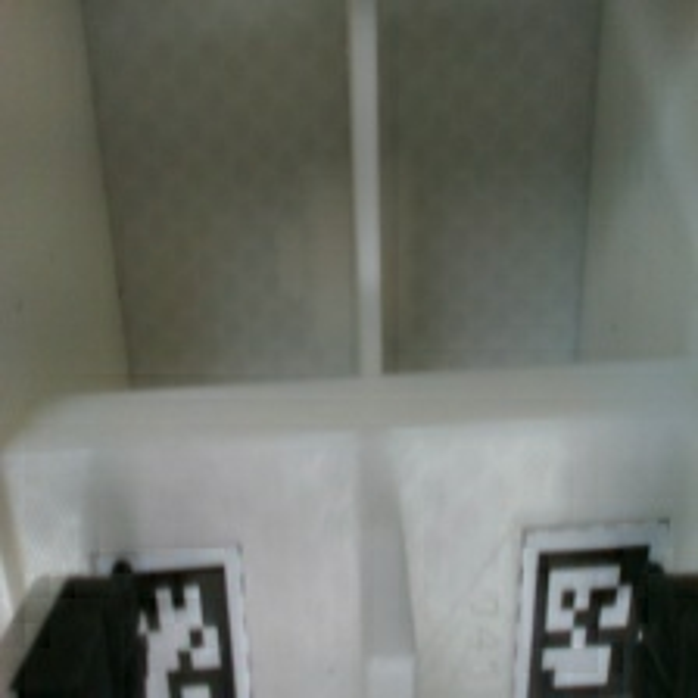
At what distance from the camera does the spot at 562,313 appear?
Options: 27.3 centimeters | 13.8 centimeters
13.8 centimeters
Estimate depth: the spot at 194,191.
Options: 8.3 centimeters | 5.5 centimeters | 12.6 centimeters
12.6 centimeters
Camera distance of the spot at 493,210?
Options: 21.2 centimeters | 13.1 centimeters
13.1 centimeters
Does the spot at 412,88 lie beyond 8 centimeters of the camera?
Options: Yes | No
Yes
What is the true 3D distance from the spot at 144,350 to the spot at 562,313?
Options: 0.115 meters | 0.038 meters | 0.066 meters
0.115 meters
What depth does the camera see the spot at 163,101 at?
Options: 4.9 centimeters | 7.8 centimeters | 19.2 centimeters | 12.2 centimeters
12.2 centimeters
